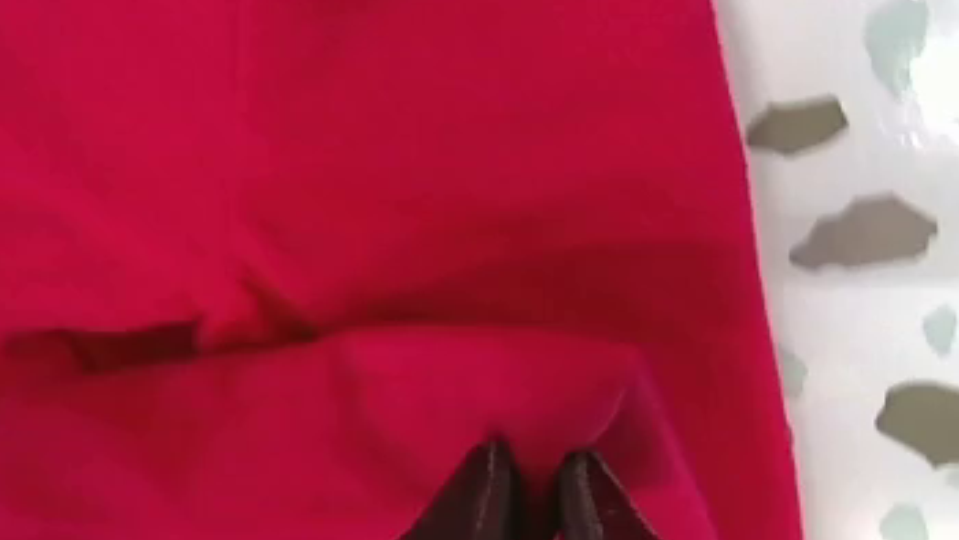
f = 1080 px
What advance is still needed to bring the fingertips level with the red cloth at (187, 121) (cm)? No need to be exact. Number only.
4

My fingers vs the red cloth: how far apart, left to right (cm)? No need to be exact.
5 to the left

